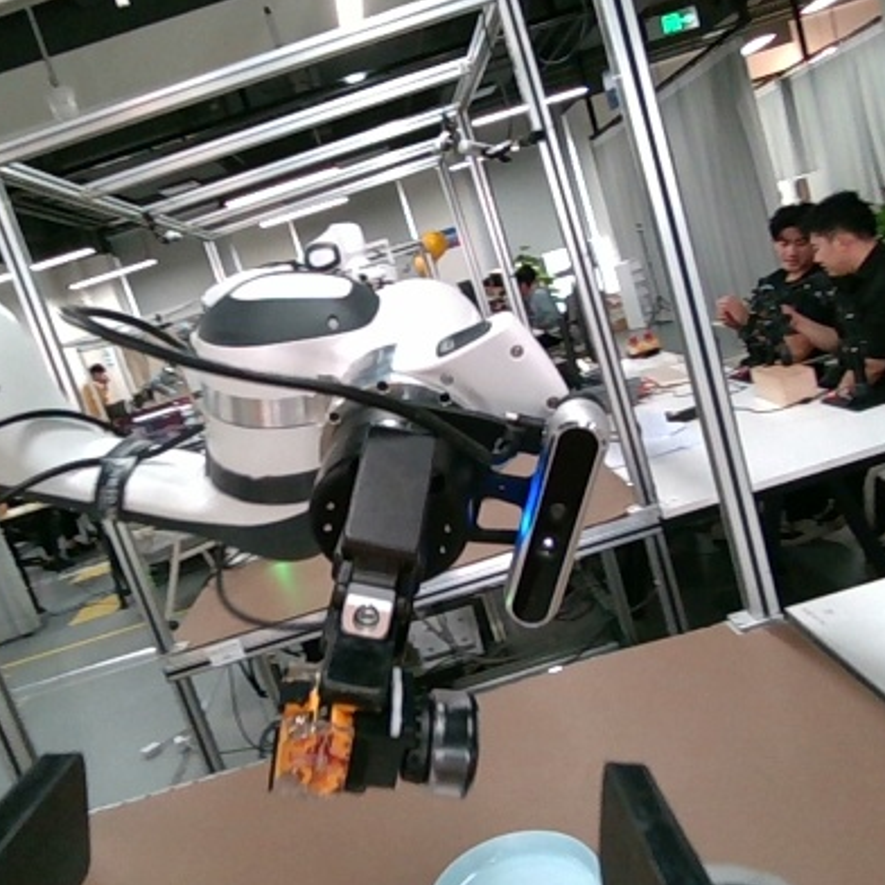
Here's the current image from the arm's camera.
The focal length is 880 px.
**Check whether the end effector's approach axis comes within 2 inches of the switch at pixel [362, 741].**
No.

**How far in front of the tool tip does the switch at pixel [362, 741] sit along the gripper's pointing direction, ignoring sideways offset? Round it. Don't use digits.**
Ten inches.

